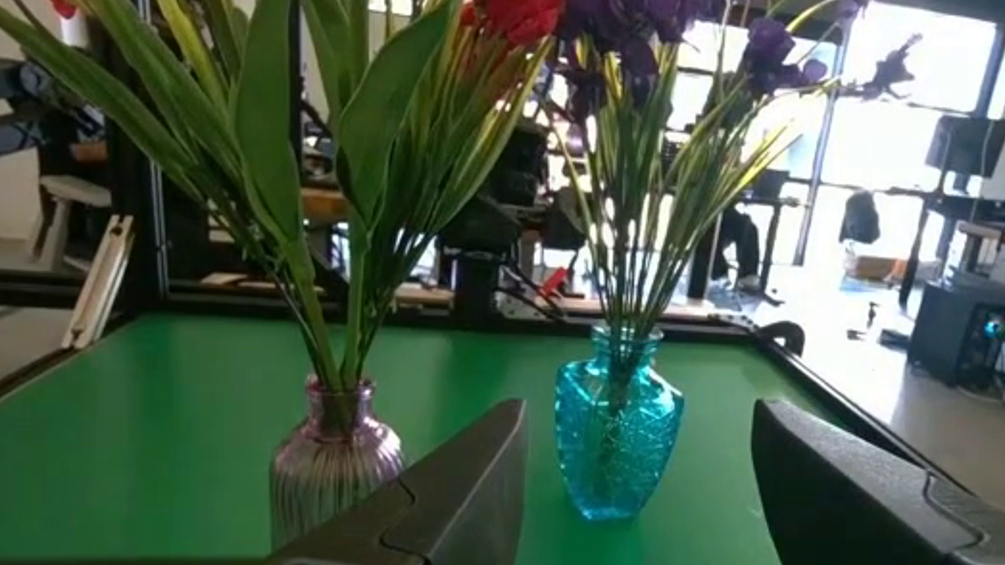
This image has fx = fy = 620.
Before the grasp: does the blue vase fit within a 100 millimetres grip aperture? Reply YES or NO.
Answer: YES
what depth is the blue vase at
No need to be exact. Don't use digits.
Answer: three hundred eighty-five millimetres
